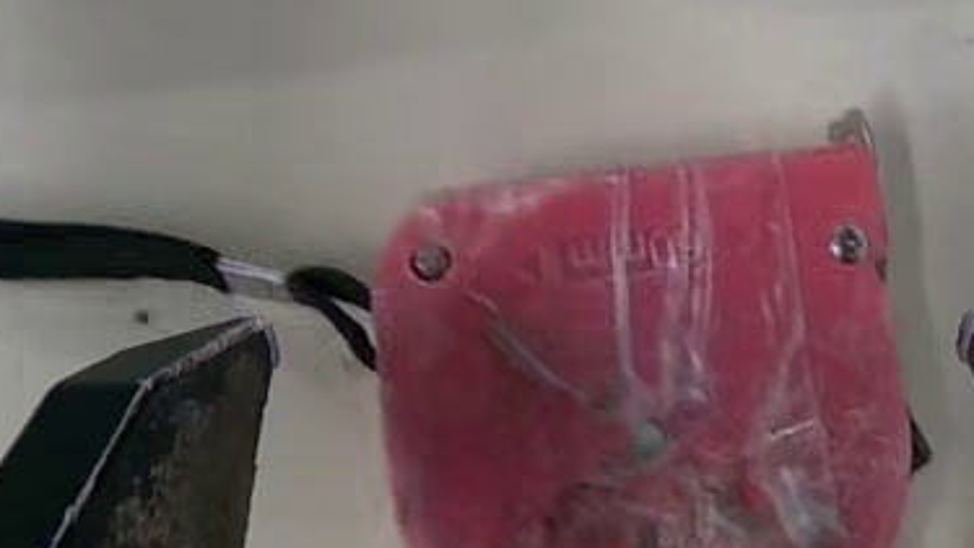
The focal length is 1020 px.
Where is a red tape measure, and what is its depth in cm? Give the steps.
Location: (645, 414)
Endpoints: (389, 461), (902, 400)
Size in pixels = √((902 - 389)² + (461 - 400)²) = 517 px
True size ≈ 5.4 cm
Distance = focal length · true size / size in pixels = 1020 · 5.4 / 517 = 10.7 cm
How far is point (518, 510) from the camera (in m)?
0.103
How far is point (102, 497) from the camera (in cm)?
6.5
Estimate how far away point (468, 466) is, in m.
0.103
